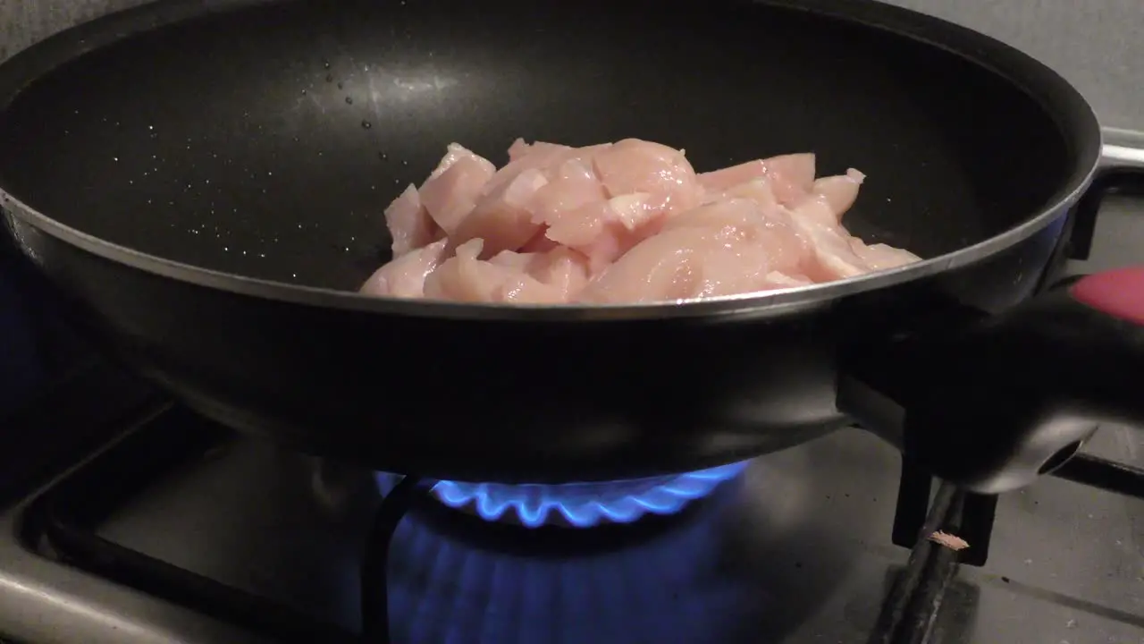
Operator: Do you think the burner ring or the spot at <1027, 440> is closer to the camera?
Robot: the spot at <1027, 440>
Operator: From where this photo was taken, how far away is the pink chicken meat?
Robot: ~413 millimetres
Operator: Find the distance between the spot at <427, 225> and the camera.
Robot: ~450 millimetres
